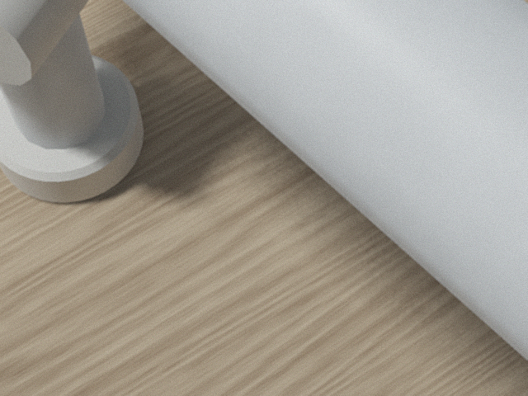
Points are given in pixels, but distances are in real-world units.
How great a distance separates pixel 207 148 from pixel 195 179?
2.3 cm

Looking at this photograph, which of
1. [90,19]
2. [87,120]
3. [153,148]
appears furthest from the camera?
[90,19]

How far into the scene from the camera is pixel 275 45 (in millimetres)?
191

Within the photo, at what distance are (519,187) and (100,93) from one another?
0.433 m

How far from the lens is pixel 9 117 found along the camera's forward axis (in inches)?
23.34

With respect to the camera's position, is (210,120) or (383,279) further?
(210,120)

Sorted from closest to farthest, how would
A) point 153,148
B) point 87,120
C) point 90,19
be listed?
point 87,120
point 153,148
point 90,19

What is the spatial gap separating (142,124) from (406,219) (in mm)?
449

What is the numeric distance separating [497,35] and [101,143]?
0.427 m

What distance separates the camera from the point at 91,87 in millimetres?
557

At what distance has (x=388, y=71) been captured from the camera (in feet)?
0.593

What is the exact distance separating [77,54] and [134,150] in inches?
3.79

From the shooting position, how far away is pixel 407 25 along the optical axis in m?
0.181

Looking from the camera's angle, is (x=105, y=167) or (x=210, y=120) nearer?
(x=105, y=167)

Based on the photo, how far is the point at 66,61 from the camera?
1.698 ft

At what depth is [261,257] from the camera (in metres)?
0.586

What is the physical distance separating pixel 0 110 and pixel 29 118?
5.1cm

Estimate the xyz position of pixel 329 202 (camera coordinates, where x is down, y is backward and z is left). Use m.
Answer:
(0.003, -0.603, -0.041)

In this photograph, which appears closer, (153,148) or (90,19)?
(153,148)

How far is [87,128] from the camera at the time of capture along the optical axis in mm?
577

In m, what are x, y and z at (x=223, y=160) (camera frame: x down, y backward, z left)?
(-0.024, -0.618, 0.025)

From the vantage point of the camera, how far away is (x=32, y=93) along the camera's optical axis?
20.83 inches

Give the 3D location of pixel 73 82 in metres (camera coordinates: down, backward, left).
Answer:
(-0.063, -0.535, 0.105)
